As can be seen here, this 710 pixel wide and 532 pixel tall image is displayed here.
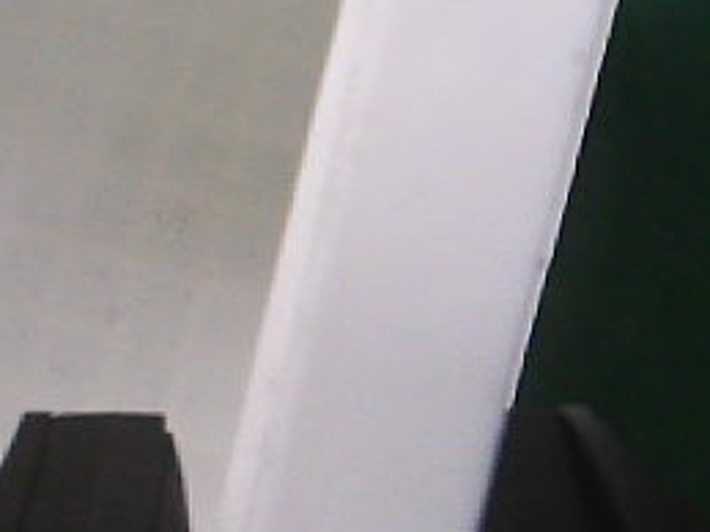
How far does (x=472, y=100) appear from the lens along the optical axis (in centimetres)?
9.1

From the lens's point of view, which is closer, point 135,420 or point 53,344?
point 135,420

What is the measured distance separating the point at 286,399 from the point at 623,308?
228mm

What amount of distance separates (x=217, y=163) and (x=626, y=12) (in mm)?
99

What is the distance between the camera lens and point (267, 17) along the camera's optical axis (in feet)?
0.995

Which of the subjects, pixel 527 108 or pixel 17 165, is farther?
pixel 17 165

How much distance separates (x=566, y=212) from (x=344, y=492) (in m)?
0.230

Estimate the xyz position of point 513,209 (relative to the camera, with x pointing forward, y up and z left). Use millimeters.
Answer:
(93, 4, -11)

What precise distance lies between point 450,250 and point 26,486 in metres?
0.036

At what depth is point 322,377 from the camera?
91 millimetres

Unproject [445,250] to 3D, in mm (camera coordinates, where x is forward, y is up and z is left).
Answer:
(92, 1, -6)

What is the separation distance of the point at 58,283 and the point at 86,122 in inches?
1.49

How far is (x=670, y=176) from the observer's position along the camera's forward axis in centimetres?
30.7

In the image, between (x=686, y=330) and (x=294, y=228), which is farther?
(x=686, y=330)

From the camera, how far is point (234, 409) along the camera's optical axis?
0.305 m

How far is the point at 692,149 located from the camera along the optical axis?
0.307 meters

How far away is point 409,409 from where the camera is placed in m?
0.092

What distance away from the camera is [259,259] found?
0.996 feet

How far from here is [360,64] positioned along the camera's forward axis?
9.2cm

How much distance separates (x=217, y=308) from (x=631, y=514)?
21.5 cm

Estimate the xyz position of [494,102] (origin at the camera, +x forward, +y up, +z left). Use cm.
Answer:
(9.2, 1.1, -1.0)
